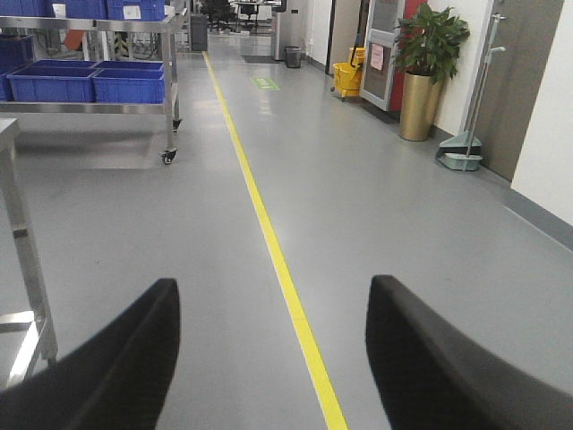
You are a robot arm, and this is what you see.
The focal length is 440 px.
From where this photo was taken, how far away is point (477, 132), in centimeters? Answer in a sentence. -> Looking through the camera, point (477, 132) is about 324.6 centimeters away.
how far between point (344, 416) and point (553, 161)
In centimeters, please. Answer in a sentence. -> From point (344, 416) to point (553, 161) it is 177.6 centimeters.
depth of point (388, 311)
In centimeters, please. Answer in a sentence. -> From the viewpoint of this photo, point (388, 311) is 10.3 centimeters away.
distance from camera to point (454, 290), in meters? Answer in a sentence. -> Along the camera's viewing axis, point (454, 290) is 1.854 meters out.
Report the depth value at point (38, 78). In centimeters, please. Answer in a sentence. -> The estimated depth of point (38, 78) from the camera is 262.0 centimeters.
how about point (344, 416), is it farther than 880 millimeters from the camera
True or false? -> true
